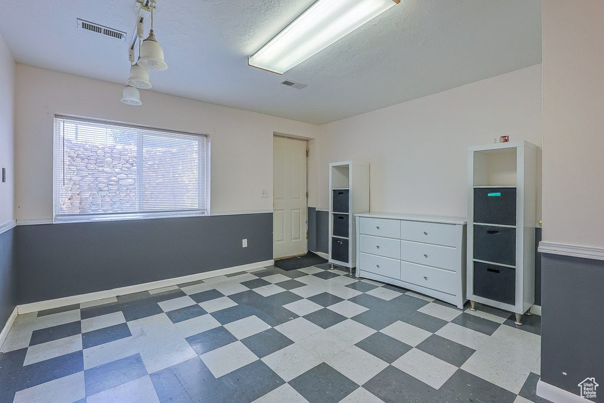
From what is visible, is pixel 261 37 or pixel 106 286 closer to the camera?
pixel 261 37

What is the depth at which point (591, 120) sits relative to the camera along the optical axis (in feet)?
4.84

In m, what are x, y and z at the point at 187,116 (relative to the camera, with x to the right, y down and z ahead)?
(-1.52, -1.12, 3.78)

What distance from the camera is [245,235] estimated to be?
434cm

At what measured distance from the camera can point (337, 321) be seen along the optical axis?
103 inches

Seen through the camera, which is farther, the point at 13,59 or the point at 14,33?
the point at 13,59

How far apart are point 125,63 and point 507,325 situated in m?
4.24

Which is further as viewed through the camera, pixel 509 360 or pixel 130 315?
pixel 130 315

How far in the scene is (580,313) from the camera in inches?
60.3

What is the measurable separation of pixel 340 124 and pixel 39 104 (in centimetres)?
387

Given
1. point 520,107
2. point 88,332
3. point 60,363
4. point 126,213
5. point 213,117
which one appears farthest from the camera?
point 213,117

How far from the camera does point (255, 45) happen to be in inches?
94.3

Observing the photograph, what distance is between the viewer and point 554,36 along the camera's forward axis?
5.15 ft

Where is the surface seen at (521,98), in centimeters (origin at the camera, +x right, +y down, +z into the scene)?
(219, -102, 284)

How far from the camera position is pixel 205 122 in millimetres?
3934

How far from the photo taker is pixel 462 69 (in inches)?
111

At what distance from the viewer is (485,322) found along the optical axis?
256 cm

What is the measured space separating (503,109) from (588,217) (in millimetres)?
1905

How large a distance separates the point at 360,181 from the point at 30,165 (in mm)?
3816

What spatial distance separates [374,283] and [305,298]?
41.5 inches

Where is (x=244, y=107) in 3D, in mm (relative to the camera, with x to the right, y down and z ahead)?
(-843, -1371, 4176)

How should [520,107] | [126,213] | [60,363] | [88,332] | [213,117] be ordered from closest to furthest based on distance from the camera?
[60,363]
[88,332]
[520,107]
[126,213]
[213,117]

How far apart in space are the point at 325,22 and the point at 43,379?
9.78 ft
